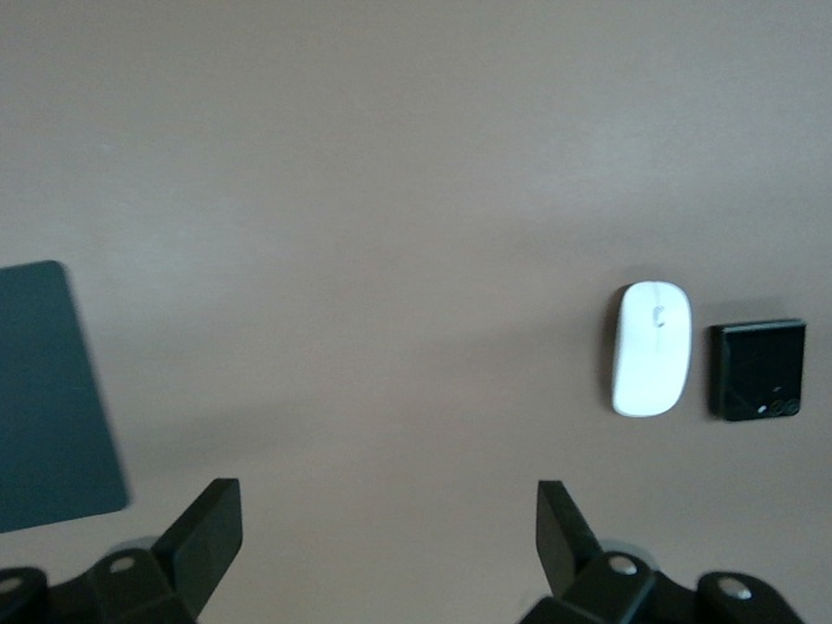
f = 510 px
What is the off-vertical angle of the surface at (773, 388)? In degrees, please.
89

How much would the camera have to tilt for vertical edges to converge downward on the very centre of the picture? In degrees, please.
10

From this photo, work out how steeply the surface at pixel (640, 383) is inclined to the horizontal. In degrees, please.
10

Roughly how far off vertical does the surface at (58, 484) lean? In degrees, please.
89

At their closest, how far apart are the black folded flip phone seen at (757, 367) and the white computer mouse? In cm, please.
3

